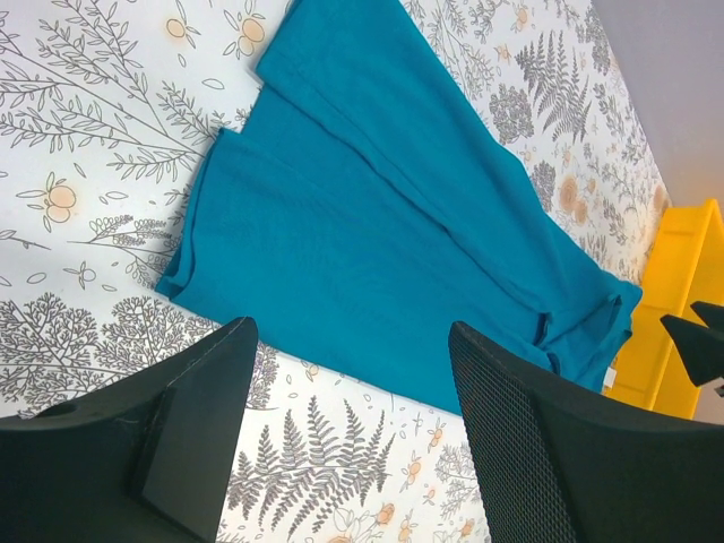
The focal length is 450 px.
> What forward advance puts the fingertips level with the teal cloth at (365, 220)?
around 5.6 in
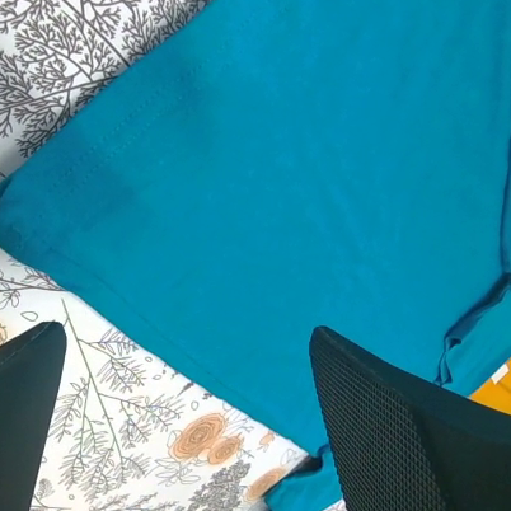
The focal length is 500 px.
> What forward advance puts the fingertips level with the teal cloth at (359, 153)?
around 4.4 in
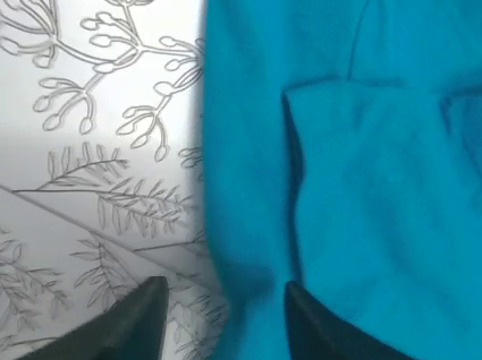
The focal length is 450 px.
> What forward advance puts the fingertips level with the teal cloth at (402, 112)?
around 2.3 in
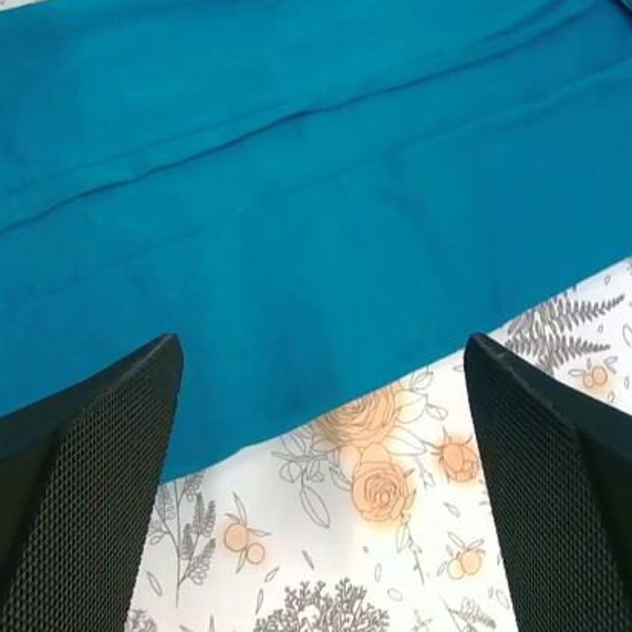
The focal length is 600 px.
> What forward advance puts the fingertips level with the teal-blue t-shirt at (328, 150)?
around 6.1 in
